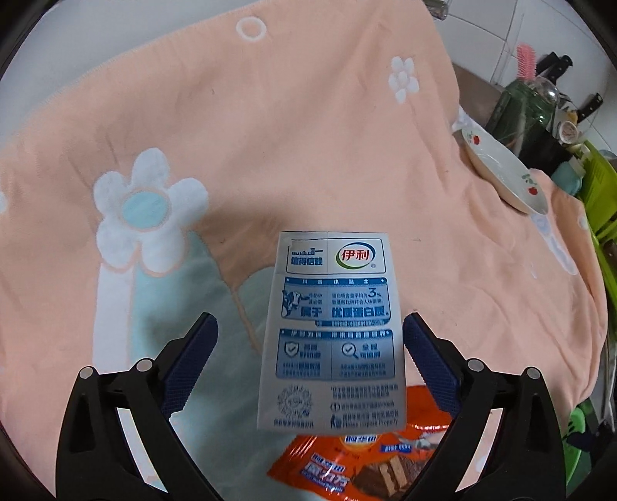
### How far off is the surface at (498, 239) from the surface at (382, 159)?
0.148 m

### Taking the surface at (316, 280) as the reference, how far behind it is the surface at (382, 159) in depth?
0.076 m

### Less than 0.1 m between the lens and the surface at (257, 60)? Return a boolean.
false

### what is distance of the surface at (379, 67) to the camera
0.156 m

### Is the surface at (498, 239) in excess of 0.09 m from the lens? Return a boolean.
true

